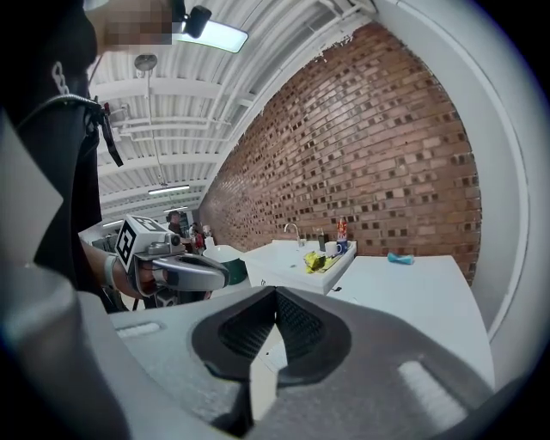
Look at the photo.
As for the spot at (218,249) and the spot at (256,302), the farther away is the spot at (218,249).
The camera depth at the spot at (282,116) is 1149 mm.
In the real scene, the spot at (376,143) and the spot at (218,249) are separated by 3541 mm, point to point.
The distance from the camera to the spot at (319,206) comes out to 1068 mm.
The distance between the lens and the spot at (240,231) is 2484 mm.
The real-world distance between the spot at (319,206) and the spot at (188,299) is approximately 1064 mm.
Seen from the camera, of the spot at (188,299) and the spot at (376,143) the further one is the spot at (376,143).
